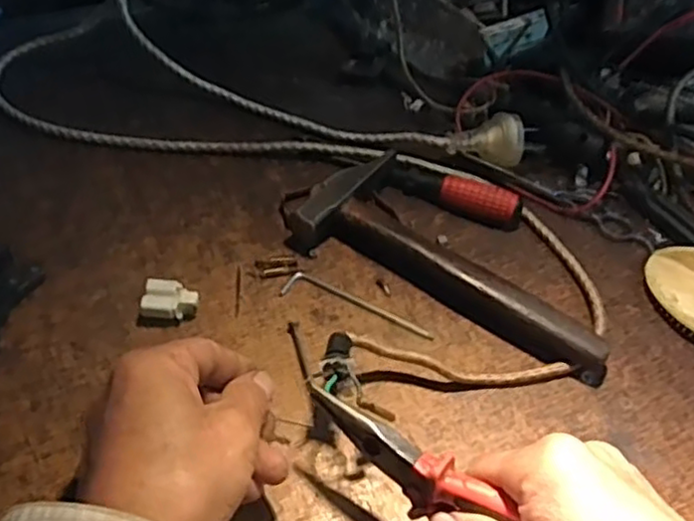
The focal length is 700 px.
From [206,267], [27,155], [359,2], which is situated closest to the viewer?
[206,267]

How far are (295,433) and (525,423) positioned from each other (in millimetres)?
128

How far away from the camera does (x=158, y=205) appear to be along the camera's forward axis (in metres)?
0.478

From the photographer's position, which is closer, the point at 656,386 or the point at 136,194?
the point at 656,386

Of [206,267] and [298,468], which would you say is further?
[206,267]

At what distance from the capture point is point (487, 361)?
0.416m

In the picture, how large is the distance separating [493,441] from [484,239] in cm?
15.5

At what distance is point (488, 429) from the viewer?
1.265 feet

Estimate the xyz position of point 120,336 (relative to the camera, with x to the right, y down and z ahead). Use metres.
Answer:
(-0.130, 0.044, 0.402)

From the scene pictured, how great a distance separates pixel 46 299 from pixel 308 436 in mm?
177

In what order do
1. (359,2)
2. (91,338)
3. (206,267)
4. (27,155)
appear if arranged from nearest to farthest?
(91,338)
(206,267)
(27,155)
(359,2)

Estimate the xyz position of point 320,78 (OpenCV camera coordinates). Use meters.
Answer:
(-0.023, -0.158, 0.605)

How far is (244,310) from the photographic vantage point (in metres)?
0.422

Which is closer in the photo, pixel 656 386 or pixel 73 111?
pixel 656 386

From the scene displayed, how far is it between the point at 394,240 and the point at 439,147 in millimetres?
114

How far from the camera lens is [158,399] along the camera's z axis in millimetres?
287

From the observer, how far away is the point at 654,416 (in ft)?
1.322

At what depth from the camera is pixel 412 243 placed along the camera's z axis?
0.443 metres

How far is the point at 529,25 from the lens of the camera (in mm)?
619

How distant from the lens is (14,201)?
1.525 feet

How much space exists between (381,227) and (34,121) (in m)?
0.276

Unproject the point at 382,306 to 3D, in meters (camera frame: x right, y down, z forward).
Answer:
(0.022, 0.029, 0.436)

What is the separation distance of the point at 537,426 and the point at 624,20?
39.2cm
